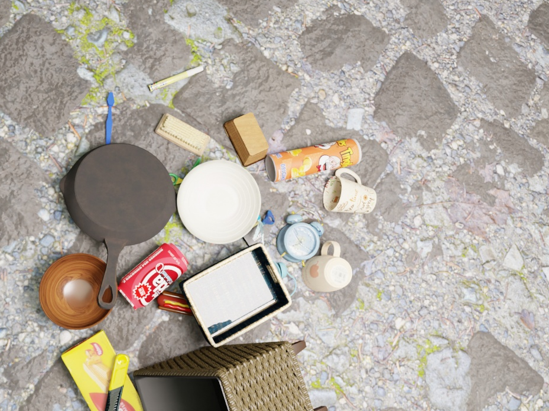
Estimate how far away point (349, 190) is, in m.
1.202
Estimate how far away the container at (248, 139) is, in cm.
120.6
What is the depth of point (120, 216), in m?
1.062
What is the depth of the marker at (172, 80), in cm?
121.8
